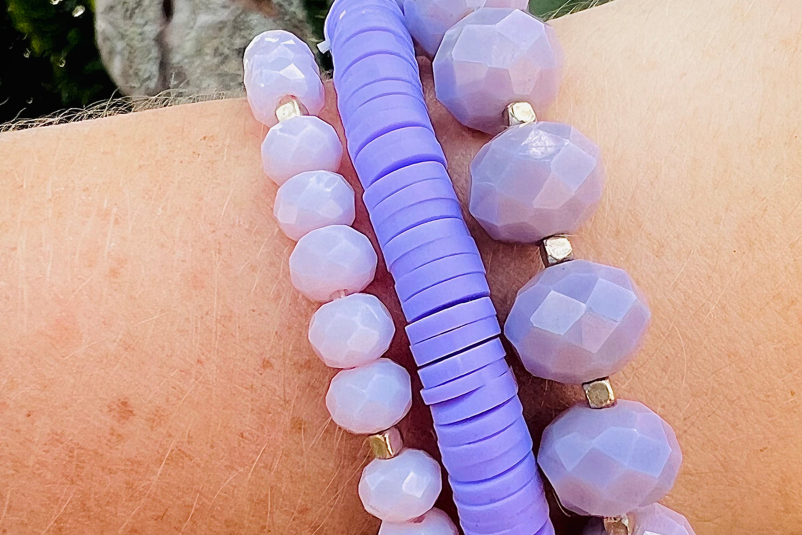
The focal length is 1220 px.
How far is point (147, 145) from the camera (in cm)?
11.0
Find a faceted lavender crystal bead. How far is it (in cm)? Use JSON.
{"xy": [576, 321], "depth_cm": 9.9}
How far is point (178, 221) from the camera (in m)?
0.106
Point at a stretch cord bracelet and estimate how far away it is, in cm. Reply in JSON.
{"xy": [569, 335], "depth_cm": 10.0}
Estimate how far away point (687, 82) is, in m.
0.108
